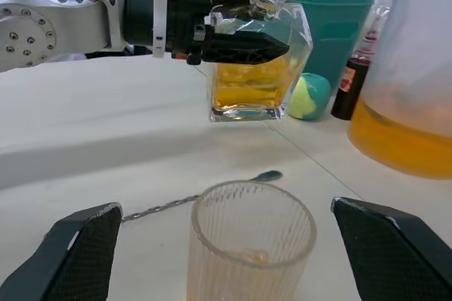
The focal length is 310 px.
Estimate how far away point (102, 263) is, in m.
0.085
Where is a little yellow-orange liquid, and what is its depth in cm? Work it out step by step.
Location: (260, 85)
Opposite edges: (213, 85), (293, 81)
Size in pixels = √((293 - 213)² + (85 - 81)²) = 80 px
True size ≈ 9.3 cm
Depth = focal length × true size / size in pixels = 310 × 9.3 / 80 = 36.0 cm
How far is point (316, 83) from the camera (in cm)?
44.2
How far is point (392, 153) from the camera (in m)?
0.382
